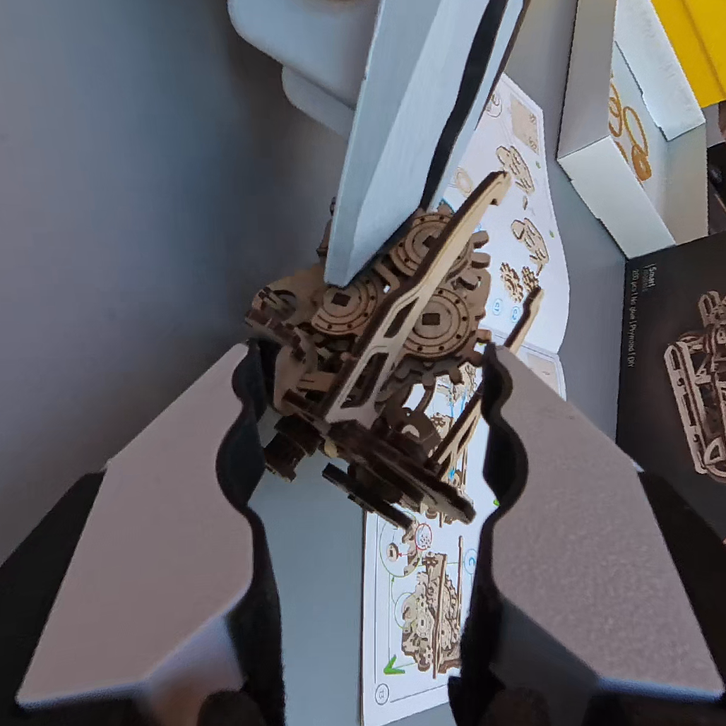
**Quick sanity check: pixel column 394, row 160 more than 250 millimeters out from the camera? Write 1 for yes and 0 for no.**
0

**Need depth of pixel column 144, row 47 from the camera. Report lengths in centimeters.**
Around 16.8 centimeters.

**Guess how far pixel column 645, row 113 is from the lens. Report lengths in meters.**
Depth: 0.480 meters.

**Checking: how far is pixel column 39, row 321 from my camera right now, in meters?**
0.136 meters from the camera.

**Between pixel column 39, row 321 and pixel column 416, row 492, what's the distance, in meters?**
My estimate is 0.096 meters.

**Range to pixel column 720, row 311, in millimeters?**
Around 330 millimeters.

